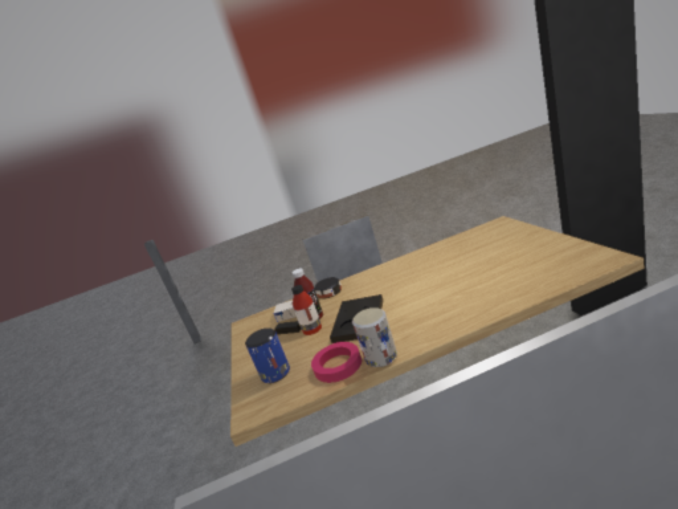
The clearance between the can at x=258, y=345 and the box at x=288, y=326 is 13 centimeters.
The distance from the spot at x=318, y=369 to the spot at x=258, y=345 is 14 centimeters.
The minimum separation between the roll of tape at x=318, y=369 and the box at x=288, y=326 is 17 centimeters.
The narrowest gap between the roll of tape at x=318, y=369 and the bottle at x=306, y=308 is 12 centimeters.
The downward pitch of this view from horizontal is 20°.
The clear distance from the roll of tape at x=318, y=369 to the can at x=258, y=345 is 6 centimeters.
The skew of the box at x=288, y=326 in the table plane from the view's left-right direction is 17°.
